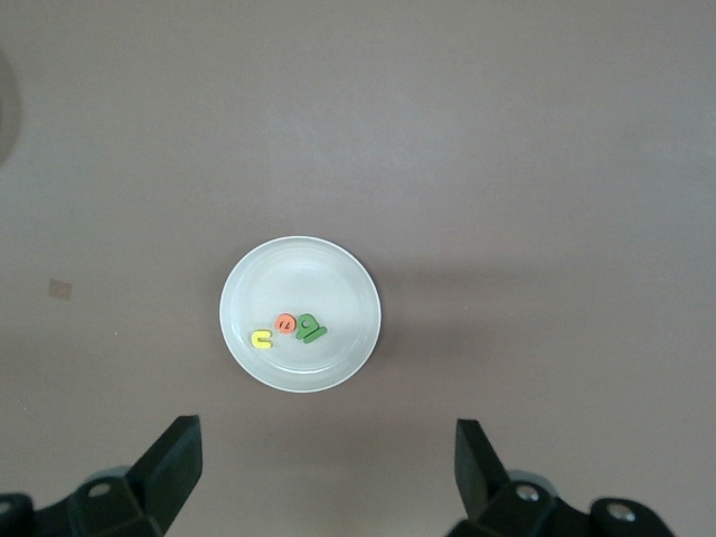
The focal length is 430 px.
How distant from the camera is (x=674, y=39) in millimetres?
497

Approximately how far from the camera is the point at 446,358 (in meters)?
0.56

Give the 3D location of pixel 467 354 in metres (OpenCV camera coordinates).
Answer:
(0.137, 0.108, 0.560)

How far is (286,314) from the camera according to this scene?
0.55 meters

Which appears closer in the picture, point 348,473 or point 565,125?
point 565,125

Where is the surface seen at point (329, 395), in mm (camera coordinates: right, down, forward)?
(-42, 166, 574)

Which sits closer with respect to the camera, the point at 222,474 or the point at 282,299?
the point at 282,299

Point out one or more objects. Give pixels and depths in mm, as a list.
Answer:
- beige plate (297, 274): 547 mm

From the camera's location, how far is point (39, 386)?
1.919 ft

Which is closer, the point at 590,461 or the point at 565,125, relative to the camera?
the point at 565,125

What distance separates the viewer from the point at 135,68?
520 millimetres

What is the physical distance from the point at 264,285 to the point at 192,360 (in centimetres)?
14.4

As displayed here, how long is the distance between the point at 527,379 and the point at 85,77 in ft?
2.20

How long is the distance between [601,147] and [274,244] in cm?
41.1

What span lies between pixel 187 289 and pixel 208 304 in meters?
0.03

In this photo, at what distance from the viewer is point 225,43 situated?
20.17 inches

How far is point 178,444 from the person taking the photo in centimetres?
13.0

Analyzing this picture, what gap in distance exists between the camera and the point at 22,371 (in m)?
0.58
